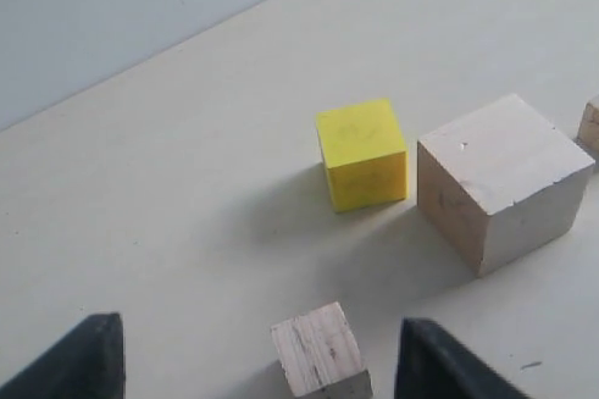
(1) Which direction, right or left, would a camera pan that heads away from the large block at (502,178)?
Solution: Left
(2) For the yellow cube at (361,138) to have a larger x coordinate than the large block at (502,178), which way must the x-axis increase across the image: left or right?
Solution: Left
